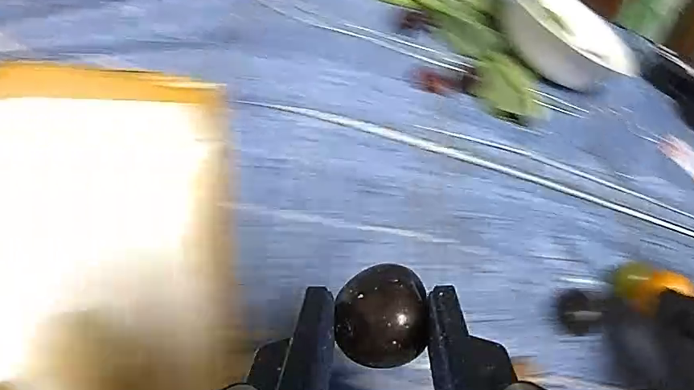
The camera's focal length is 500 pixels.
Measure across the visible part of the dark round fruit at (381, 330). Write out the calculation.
Physical size ≈ 2.8 cm
Edges: (381, 264), (381, 367)
Size in pixels = 367 - 264 = 103 px
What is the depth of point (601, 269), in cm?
29.0
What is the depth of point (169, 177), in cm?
24.1
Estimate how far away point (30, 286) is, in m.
0.173
